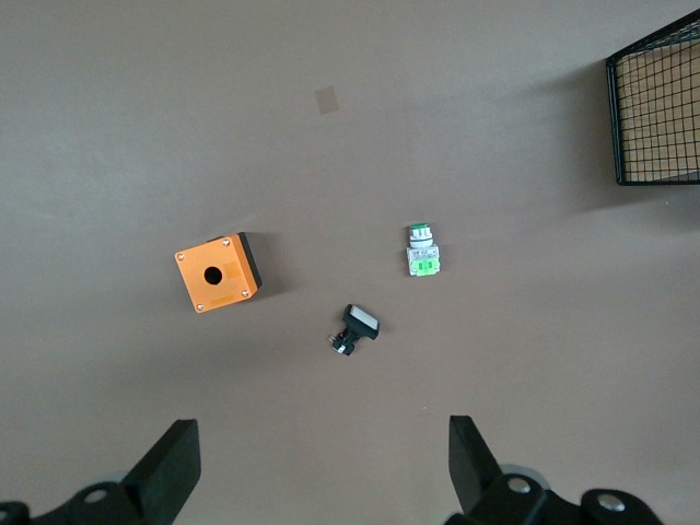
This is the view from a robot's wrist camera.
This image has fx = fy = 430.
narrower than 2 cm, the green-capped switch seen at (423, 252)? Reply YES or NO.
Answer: NO
